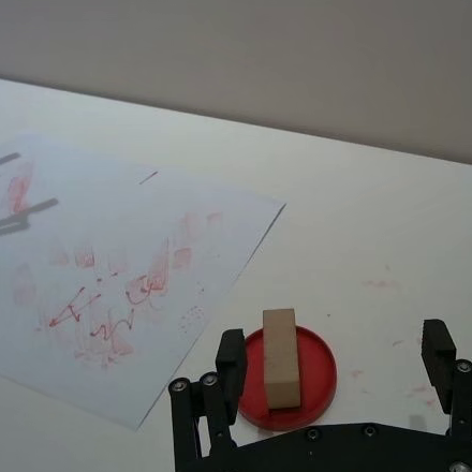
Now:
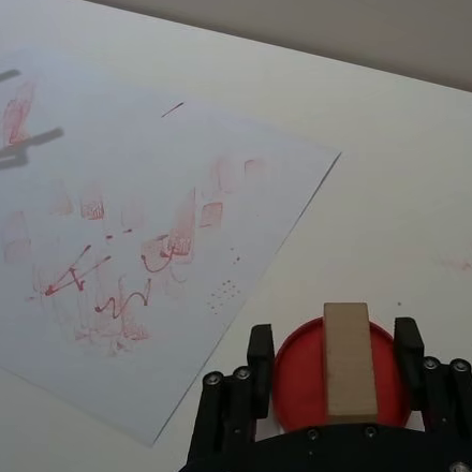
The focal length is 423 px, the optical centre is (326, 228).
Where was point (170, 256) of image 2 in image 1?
[148, 291]
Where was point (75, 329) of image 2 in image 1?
[74, 351]
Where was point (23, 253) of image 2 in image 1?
[29, 296]
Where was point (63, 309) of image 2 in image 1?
[64, 337]
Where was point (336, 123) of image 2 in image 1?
[279, 182]
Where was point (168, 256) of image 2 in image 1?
[147, 291]
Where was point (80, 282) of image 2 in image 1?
[77, 315]
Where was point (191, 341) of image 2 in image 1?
[167, 354]
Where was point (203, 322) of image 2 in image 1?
[176, 339]
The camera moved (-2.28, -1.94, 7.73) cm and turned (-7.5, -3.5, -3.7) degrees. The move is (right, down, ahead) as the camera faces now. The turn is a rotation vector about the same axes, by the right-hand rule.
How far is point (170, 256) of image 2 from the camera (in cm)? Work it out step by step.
Same point in image 1: (148, 291)
Lens distortion: small
Corrected for the turn = (148, 291) rotated by (7.5, 3.5, 3.7) degrees = (177, 224)
Shift in y = 224 - 256 = -32 px
Pixels from centre = 224 - 228 = -4 px
Depth = (focal length × move down - pixels from centre × move ahead) / shift = (423 × (-1.94) - (-4) × 7.73) / (-32) = (-820.62 - (-30.92)) / (-32) = -789.7 / (-32) = 24.7 cm
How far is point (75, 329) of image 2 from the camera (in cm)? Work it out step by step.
Same point in image 1: (74, 351)
Lens distortion: small
Corrected for the turn = (74, 351) rotated by (7.5, 3.5, 3.7) degrees = (109, 275)
Shift in y = 275 - 329 = -54 px
Pixels from centre = 275 - 228 = 47 px
Depth = (focal length × move down - pixels from centre × move ahead) / shift = (423 × (-1.94) - 47 × 7.73) / (-54) = (-820.62 - 363.31) / (-54) = -1183.93 / (-54) = 21.9 cm
